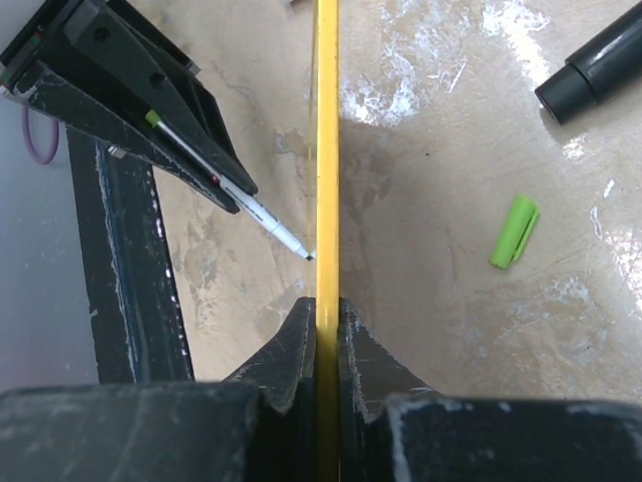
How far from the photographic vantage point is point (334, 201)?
117 mm

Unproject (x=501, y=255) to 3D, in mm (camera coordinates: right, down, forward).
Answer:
(102, 8, 252)

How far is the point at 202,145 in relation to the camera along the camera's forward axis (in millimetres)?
255

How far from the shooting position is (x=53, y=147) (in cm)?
52.1

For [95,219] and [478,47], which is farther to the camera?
[95,219]

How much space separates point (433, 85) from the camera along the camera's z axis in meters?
0.296

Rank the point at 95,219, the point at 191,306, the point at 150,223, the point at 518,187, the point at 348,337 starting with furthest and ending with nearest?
the point at 95,219, the point at 150,223, the point at 191,306, the point at 518,187, the point at 348,337

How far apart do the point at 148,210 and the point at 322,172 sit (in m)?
0.349

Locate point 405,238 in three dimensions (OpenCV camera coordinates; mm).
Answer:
(54, -2, 292)

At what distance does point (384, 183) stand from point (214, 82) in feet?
0.649

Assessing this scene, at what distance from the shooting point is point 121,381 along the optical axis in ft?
1.343

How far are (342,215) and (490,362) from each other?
136 mm

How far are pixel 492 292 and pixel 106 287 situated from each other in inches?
13.94

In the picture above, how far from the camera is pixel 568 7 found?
25.9cm

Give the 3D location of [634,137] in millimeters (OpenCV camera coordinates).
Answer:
(164, -54, 233)

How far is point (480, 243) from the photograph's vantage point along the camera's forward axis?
0.267 m

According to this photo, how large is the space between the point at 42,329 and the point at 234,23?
370 mm

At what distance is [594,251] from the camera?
23.5 centimetres

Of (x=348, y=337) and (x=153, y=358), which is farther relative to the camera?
(x=153, y=358)

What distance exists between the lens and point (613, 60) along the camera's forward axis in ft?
0.718

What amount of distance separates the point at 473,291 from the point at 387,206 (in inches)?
3.08

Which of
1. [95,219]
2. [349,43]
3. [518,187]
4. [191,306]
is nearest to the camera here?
[518,187]

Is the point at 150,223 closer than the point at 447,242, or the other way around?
the point at 447,242
